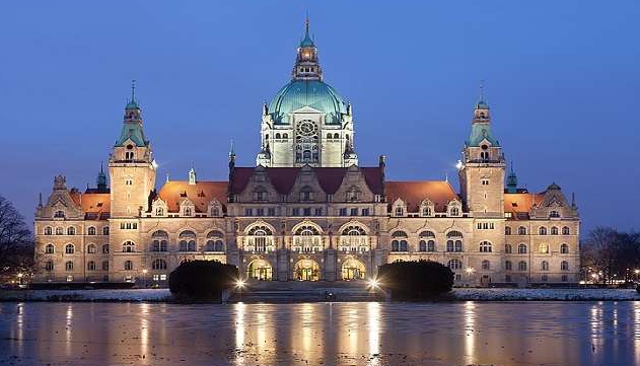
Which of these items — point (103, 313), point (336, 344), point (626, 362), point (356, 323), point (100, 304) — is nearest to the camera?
point (626, 362)

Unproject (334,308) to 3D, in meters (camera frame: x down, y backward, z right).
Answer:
(8.42, -69.88, 0.95)

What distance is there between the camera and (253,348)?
37.1 metres

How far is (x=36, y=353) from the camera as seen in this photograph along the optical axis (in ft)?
115

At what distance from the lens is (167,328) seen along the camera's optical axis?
153 ft

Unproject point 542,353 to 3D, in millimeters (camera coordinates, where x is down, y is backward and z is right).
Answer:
(5787, -35538, 7542)

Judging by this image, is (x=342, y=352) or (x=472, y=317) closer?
(x=342, y=352)

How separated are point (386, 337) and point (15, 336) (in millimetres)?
15105

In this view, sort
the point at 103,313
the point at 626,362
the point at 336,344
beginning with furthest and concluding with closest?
1. the point at 103,313
2. the point at 336,344
3. the point at 626,362

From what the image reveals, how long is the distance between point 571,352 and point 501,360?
3.91 metres

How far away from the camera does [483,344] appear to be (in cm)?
3887

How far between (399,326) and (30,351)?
18.4 meters

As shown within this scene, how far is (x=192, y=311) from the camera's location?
2510 inches

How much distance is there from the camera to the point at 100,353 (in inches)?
1383

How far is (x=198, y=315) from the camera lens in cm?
5856

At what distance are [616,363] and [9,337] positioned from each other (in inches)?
930

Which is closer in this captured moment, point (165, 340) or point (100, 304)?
point (165, 340)

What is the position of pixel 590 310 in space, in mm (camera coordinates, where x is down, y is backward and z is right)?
(7937, -65011, 16815)

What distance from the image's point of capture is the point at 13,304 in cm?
7529

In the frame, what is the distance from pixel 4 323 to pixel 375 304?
110ft

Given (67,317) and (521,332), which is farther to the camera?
(67,317)

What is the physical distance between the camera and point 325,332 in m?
45.1

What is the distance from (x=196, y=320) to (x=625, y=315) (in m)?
24.0
